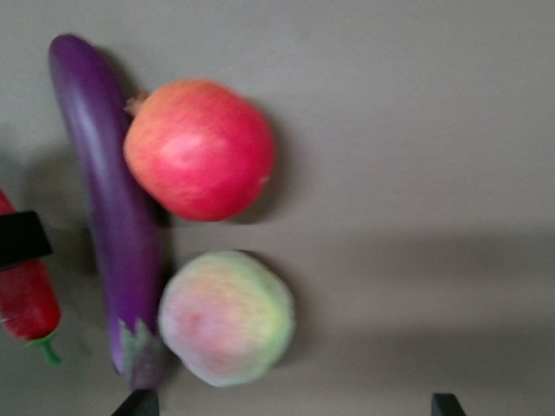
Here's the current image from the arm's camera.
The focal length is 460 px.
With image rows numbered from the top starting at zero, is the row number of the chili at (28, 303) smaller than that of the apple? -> no
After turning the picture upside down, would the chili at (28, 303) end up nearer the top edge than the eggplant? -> yes
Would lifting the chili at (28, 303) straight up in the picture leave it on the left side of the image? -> yes
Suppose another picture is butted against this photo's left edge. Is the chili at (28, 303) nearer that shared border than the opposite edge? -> yes
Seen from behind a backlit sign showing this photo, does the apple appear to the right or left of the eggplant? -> left
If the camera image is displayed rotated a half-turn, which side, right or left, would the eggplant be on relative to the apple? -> right
